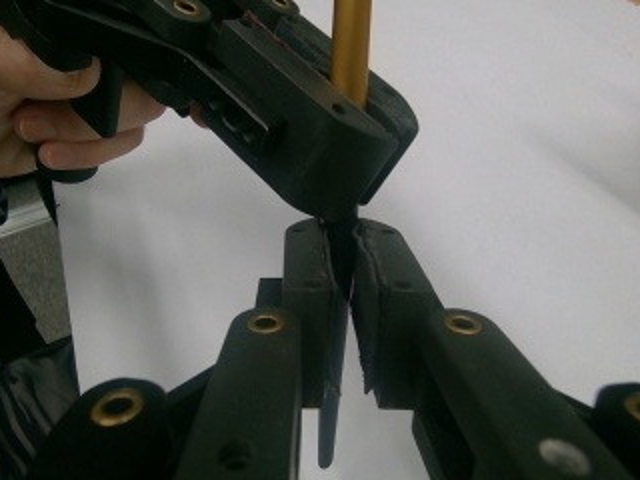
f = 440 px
### If I'm looking through this camera, how far away is the surface at (359,375)?
(A) 9 centimeters
(B) 19 centimeters
(B)

### Quick one: depth of the surface at (331,101)?
(A) 8 centimeters
(B) 6 centimeters
(A)

### distance from camera to the surface at (149,279)?
(A) 22 centimeters
(B) 10 centimeters
(A)

### Estimate the camera's range to the surface at (381,357).
(A) 8 centimeters
(B) 15 centimeters
(C) 28 centimeters
(A)

### What's the additional depth of the surface at (315,253) compared with the surface at (125,389)? Roughly is fine.
3 centimeters

